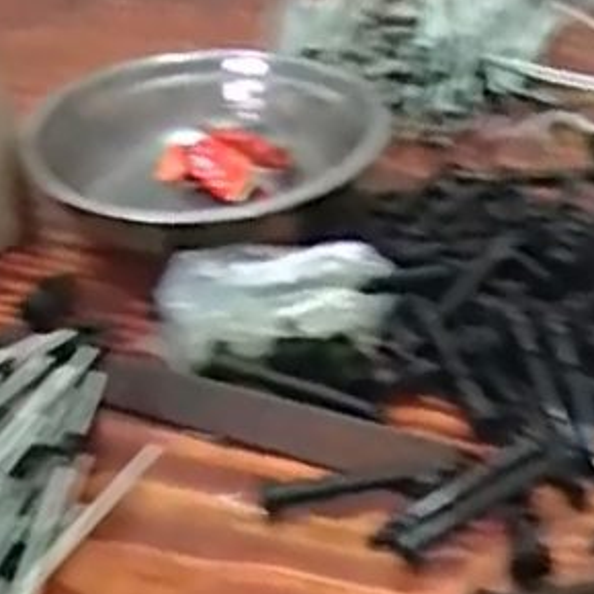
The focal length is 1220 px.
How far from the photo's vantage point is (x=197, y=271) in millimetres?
667

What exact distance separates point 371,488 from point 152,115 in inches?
14.63

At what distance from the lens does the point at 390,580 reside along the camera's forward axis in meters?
0.537

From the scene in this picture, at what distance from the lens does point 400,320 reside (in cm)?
64.6

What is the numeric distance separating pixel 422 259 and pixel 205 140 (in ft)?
0.724

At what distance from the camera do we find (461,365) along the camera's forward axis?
2.029 ft

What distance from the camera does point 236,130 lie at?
2.757 ft

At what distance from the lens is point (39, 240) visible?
32.27 inches

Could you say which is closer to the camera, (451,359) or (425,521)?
(425,521)

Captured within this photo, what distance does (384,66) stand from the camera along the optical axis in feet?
2.989

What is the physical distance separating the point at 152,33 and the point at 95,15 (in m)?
0.066

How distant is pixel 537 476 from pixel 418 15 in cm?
53.8

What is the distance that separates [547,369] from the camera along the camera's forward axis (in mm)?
611

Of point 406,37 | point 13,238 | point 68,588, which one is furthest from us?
point 406,37

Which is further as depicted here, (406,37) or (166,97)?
(406,37)

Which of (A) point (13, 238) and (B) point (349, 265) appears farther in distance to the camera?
(A) point (13, 238)

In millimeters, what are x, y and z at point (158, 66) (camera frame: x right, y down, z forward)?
(-95, -158, 836)

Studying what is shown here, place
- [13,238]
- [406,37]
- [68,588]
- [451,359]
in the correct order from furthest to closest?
1. [406,37]
2. [13,238]
3. [451,359]
4. [68,588]

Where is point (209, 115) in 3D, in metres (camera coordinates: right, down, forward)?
(-0.061, -0.128, 0.858)

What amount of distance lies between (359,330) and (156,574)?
184 millimetres

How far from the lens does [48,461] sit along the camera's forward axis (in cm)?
55.1

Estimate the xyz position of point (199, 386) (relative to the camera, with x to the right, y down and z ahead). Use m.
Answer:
(-0.052, 0.047, 0.650)

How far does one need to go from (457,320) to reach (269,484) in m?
0.150
